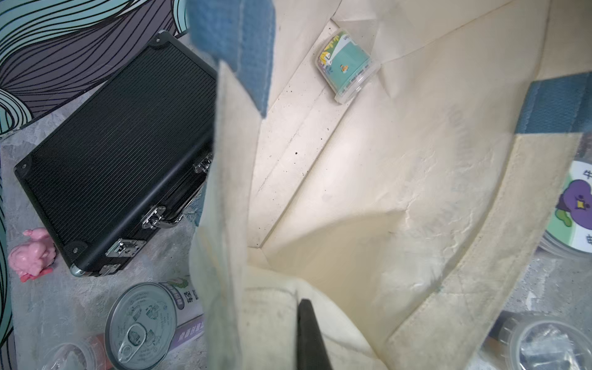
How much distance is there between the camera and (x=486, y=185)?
8.01 inches

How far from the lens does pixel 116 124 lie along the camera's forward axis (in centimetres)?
29.2

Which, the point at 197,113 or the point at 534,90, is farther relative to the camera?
the point at 197,113

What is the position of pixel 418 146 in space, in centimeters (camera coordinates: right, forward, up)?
(15.4, 26.7, 4.5)

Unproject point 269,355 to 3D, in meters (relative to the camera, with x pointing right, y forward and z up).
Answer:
(-0.008, 0.062, -0.048)

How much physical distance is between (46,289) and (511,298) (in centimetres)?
61.6

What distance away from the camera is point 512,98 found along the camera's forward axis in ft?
0.636

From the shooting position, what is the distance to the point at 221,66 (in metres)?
0.061

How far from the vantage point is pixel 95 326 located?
0.276 m

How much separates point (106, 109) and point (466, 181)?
1.546 ft

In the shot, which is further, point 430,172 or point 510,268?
point 430,172

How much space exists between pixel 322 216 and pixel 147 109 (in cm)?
28.3

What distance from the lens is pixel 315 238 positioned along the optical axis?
0.891 feet

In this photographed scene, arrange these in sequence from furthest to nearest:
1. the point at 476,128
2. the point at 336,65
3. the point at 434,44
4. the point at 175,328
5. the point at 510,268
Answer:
the point at 336,65, the point at 434,44, the point at 476,128, the point at 175,328, the point at 510,268

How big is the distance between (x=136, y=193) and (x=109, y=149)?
0.081 m

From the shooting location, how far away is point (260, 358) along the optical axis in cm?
6.1

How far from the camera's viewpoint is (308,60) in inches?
12.29

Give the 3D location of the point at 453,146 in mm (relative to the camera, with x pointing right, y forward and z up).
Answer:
(178, 239, 41)

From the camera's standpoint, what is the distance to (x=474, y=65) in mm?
211

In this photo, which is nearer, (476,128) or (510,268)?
(510,268)

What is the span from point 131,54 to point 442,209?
23.45 inches

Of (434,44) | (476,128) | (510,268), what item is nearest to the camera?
(510,268)

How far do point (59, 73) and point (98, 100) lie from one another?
194 mm
